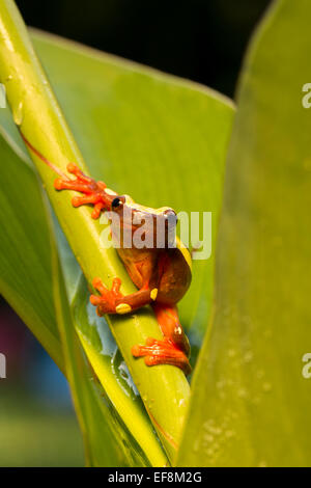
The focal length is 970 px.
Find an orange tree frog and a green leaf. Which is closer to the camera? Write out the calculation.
Orange tree frog: at (139, 264), depth: about 12.0 cm
Green leaf: at (145, 140), depth: about 15.3 cm
Comparison: 12.0 < 15.3
Answer: orange tree frog
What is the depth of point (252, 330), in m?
0.085
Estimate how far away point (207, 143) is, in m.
0.148
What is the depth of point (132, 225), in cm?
12.4
